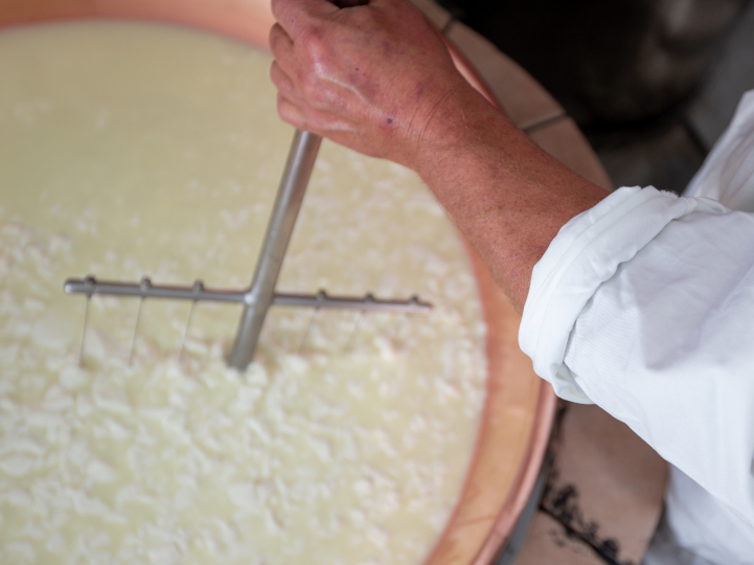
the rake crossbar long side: 0.317 m
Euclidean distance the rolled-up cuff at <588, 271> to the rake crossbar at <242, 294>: 0.382 m
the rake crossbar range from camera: 0.801 m
